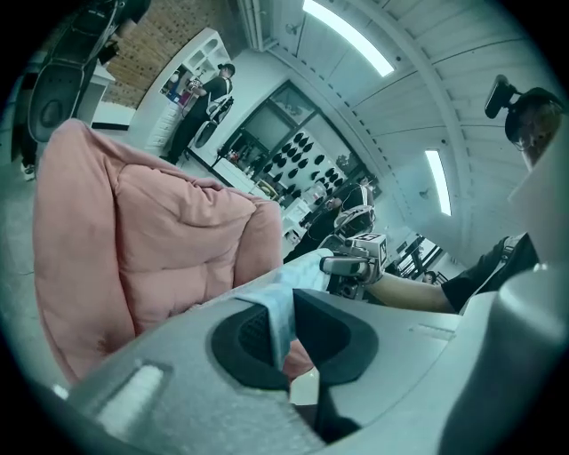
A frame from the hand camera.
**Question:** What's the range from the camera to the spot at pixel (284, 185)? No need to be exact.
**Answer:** 2.96 m.

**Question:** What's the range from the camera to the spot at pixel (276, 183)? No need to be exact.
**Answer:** 2.93 m.

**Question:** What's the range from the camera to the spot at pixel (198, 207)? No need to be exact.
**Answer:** 0.26 m.

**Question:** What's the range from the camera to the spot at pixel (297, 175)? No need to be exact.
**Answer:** 2.89 m.

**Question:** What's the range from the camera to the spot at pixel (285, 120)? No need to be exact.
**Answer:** 2.38 m.

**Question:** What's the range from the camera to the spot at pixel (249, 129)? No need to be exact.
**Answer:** 2.38 m.

